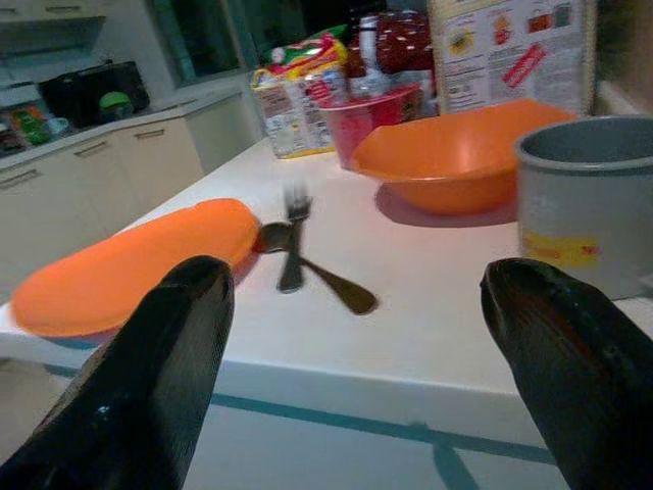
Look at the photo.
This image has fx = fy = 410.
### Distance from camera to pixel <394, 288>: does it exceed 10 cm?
Yes

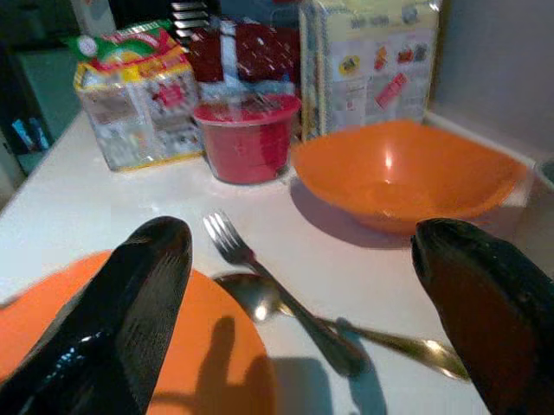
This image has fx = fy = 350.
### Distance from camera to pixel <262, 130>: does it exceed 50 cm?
No

